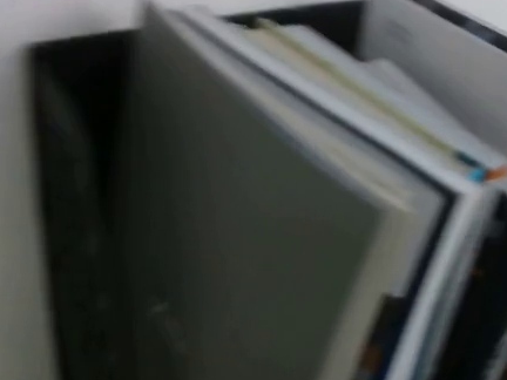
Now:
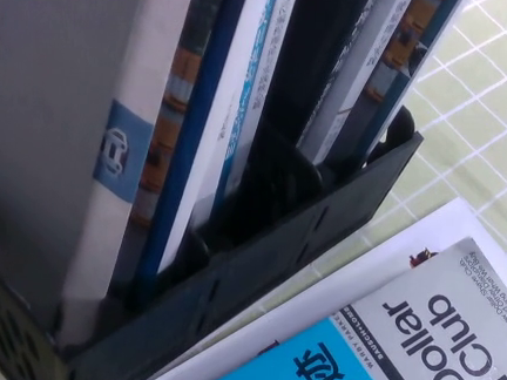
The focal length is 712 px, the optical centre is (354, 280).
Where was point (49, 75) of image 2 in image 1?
[258, 369]
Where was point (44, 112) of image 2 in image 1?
out of view
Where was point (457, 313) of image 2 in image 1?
out of view
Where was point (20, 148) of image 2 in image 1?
out of view
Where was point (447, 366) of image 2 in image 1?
out of view
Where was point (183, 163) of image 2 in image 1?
out of view
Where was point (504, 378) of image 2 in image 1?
out of view
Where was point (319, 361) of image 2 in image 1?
out of view
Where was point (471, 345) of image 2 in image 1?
out of view
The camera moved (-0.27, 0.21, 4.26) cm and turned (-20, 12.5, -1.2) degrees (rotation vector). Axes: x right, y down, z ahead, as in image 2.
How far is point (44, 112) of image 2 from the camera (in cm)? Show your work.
Match in image 1: out of view, so can't triangulate
Estimated depth ≈ 28.5 cm
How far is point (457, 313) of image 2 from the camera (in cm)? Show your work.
Match in image 1: out of view, so can't triangulate
Estimated depth ≈ 48.2 cm
